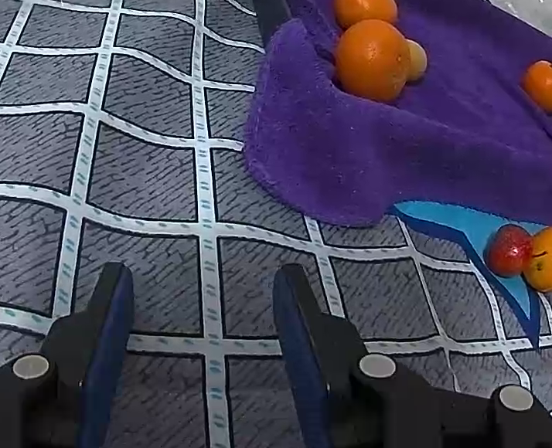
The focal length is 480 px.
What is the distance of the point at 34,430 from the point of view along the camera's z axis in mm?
62

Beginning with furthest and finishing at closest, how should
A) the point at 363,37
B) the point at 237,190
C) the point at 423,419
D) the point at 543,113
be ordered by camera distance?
the point at 543,113
the point at 363,37
the point at 237,190
the point at 423,419

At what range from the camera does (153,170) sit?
155 millimetres

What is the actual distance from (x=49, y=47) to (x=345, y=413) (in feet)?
0.575

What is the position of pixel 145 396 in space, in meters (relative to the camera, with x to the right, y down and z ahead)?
(-0.032, 0.045, 0.113)

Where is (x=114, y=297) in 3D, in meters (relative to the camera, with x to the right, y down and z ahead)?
(-0.034, 0.017, 0.098)

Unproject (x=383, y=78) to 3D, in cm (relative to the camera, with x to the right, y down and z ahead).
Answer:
(5.1, -6.5, 20.8)

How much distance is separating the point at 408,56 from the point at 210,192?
125 mm

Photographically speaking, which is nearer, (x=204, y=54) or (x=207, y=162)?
(x=207, y=162)

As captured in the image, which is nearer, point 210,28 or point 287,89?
point 287,89

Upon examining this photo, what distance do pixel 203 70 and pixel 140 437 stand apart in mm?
155

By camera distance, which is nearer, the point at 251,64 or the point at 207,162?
the point at 207,162

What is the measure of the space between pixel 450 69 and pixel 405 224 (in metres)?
0.166

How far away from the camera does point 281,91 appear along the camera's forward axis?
0.171 metres

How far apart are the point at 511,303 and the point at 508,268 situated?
0.63 inches

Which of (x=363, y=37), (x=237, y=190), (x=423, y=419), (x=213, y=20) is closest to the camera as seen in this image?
(x=423, y=419)

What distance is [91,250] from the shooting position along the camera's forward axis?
0.129m

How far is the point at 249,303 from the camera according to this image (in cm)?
14.0

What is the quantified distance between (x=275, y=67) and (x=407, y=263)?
0.090 metres

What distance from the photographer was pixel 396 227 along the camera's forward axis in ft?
0.616

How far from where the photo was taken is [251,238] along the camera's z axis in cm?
15.3

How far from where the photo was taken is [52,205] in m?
0.130

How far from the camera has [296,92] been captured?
0.166 metres
